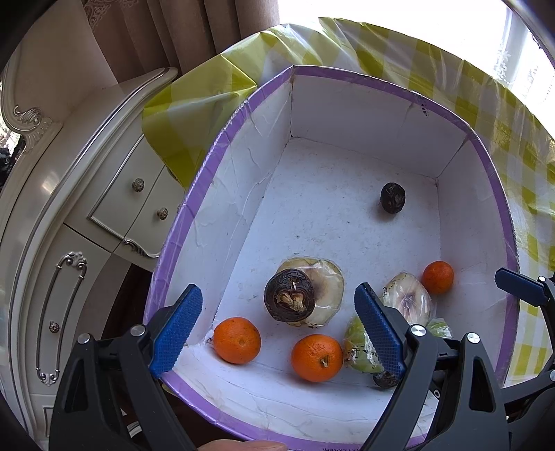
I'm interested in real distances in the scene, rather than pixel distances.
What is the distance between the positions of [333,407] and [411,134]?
315 mm

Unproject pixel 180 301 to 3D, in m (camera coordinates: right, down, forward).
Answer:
(-0.047, 0.034, 0.091)

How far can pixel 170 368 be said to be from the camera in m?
0.069

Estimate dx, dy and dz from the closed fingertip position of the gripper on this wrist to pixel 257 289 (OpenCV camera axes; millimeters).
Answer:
(-21, 24, 77)

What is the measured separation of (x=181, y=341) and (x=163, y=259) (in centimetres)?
4.2

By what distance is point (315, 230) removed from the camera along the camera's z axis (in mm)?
236

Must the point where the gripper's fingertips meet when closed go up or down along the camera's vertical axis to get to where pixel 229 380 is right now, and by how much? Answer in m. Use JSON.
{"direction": "down", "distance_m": 0.070}

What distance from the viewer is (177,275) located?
111 millimetres

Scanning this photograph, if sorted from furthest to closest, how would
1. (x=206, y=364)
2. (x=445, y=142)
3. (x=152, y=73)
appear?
(x=152, y=73), (x=445, y=142), (x=206, y=364)

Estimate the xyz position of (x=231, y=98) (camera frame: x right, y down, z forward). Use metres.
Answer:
(-0.039, -0.109, 0.150)

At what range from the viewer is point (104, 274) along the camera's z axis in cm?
78.7

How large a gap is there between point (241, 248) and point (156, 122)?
15.4 centimetres

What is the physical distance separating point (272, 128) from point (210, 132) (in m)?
0.077

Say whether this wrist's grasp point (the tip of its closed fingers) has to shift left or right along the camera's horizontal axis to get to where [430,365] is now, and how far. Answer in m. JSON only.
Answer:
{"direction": "right", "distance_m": 0.052}

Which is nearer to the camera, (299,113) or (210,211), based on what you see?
(210,211)

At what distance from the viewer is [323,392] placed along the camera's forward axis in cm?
14.2

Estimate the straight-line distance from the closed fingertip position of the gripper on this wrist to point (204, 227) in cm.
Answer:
6.2

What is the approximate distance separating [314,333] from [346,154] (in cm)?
23.8

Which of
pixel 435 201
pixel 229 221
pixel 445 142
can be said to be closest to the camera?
pixel 229 221

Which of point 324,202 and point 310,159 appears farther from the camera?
point 310,159

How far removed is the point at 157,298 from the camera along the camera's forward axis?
0.299 ft

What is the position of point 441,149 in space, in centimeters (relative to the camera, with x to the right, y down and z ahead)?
(22.5, -11.1, 21.6)

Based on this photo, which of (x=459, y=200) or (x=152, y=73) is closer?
(x=459, y=200)

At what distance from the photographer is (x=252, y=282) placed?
0.689 ft

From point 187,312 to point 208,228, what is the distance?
67mm

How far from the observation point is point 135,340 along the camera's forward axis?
0.200ft

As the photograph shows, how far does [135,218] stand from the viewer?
388 millimetres
